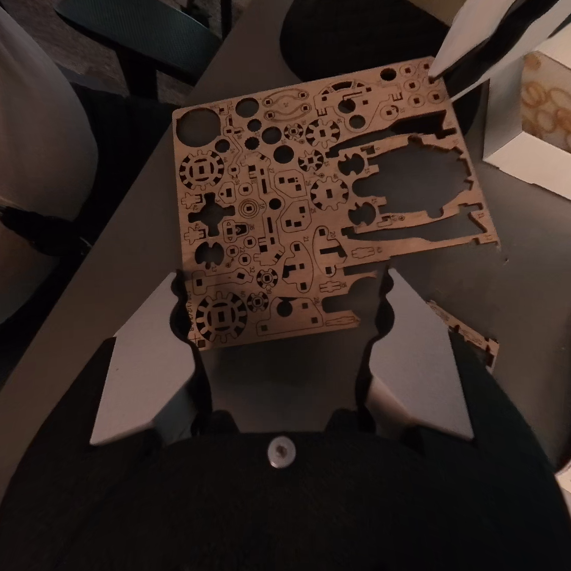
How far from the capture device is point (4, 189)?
0.556 feet

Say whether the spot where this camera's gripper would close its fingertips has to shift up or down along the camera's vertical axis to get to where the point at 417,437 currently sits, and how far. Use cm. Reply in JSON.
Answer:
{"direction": "down", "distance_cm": 4.9}

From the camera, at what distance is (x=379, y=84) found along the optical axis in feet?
0.514

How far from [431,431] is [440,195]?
0.207m

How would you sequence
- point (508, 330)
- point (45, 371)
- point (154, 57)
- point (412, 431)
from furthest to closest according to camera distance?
point (154, 57) → point (508, 330) → point (45, 371) → point (412, 431)

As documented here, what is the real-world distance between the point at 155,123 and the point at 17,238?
216 millimetres

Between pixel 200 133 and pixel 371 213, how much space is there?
0.133 m

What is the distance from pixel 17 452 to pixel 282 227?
0.579 ft

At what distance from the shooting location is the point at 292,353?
0.152 m

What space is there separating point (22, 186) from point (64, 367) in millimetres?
151

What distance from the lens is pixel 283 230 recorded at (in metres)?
0.149

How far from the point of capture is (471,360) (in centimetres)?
7.5

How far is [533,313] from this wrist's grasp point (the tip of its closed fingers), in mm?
213

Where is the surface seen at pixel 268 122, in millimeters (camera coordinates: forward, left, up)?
(162, 11, 110)

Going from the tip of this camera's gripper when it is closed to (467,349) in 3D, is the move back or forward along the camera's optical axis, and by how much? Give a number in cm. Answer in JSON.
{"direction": "back", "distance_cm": 7.4}

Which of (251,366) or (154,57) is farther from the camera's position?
(154,57)

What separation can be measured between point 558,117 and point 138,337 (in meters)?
0.431

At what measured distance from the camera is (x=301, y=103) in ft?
0.534

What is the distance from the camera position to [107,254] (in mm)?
142

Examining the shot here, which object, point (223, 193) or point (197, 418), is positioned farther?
point (223, 193)

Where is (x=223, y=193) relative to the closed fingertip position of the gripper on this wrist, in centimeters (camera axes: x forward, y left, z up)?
(0.0, 3.8, 4.6)

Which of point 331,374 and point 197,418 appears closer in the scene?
point 197,418

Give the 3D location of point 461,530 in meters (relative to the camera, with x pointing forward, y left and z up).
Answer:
(0.040, -0.030, -0.041)

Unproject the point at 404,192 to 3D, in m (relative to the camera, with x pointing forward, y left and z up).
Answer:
(0.196, -0.097, 0.076)

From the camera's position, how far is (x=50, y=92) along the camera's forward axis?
202 mm

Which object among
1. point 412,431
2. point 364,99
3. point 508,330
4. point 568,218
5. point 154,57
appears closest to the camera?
point 412,431

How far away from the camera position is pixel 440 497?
0.044 meters
